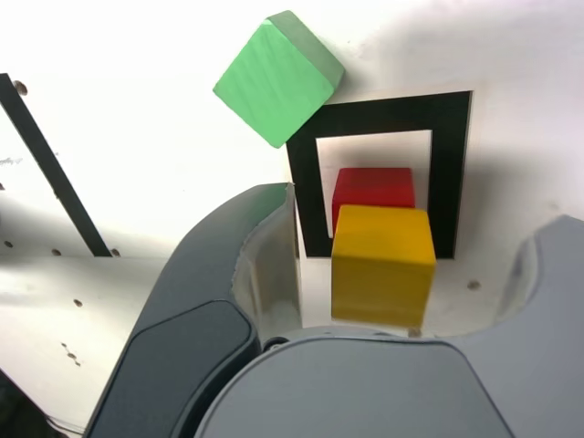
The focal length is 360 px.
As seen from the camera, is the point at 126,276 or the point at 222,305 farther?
the point at 126,276

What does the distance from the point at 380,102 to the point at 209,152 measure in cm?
10.6

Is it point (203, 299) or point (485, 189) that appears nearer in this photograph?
point (203, 299)

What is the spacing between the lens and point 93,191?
26.3 cm

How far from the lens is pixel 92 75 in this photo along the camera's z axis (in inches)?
8.25

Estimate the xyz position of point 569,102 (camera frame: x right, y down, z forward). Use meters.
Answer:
(0.131, -0.055, 0.165)

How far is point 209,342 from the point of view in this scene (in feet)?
0.222

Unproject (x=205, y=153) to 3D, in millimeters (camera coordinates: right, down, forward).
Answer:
(-52, -41, 223)

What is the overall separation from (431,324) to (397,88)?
0.177 m

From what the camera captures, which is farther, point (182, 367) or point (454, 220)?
point (454, 220)

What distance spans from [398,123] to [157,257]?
8.29 inches

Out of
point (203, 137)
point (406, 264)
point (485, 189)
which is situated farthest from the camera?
point (203, 137)

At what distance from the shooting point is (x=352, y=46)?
0.171m

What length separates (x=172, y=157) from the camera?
0.756 ft

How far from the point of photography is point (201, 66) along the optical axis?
0.632 feet

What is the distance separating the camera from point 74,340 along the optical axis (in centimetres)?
40.3

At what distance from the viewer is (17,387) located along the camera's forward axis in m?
0.523

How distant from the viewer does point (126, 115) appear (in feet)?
0.723

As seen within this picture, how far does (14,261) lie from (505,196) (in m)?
0.412

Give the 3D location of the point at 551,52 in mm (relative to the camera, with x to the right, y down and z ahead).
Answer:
(115, -74, 155)

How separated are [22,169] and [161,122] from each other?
5.30 inches

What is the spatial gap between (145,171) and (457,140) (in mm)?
194

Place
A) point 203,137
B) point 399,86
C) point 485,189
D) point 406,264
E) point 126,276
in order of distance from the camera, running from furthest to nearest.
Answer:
point 126,276 → point 203,137 → point 485,189 → point 399,86 → point 406,264
